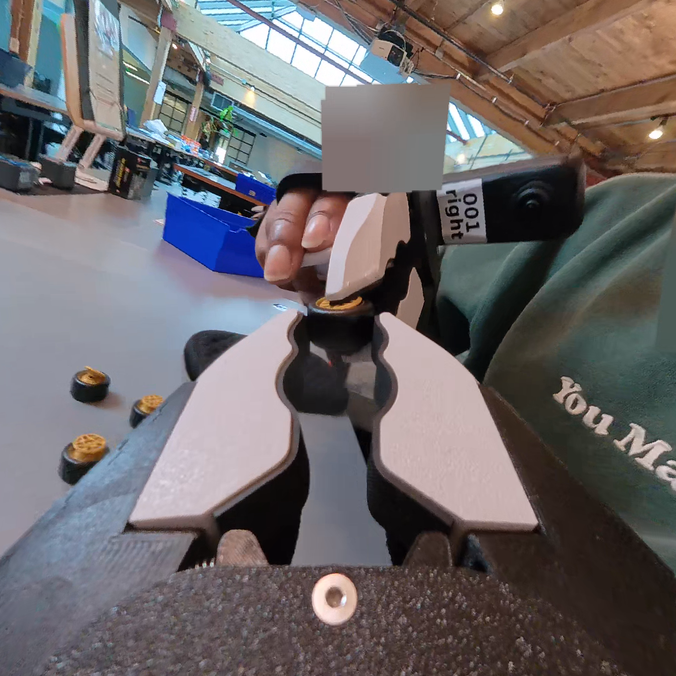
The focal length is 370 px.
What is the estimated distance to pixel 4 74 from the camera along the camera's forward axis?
276.3cm

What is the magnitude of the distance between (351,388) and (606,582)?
430 millimetres

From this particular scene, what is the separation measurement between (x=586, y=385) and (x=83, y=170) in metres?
1.46

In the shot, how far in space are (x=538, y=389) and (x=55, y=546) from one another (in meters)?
0.27

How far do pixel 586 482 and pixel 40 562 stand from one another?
23.9 centimetres

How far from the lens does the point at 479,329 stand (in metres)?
0.34

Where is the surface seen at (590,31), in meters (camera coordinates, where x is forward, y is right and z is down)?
(3.235, 2.198, -2.661)

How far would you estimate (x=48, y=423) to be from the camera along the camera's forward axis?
24.1cm

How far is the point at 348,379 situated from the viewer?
1.561 feet

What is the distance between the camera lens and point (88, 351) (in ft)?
1.08

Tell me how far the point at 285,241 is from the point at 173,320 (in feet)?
1.13

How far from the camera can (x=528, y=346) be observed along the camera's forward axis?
0.914 ft

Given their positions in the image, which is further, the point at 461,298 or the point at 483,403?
the point at 461,298

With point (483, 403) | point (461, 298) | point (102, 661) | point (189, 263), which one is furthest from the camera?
point (189, 263)

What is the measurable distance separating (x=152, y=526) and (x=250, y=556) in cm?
1.8

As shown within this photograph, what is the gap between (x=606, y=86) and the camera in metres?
4.20

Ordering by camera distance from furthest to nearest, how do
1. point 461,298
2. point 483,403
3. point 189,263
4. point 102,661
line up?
point 189,263 → point 461,298 → point 483,403 → point 102,661

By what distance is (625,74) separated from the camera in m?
3.88

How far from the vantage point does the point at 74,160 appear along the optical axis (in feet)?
9.58

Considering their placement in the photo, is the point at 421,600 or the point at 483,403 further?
the point at 483,403

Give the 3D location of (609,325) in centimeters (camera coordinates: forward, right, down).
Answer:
(23.5, 17.4, -0.8)

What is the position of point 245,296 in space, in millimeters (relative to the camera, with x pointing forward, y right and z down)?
(686, -170, -76)

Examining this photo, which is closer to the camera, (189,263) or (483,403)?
(483,403)
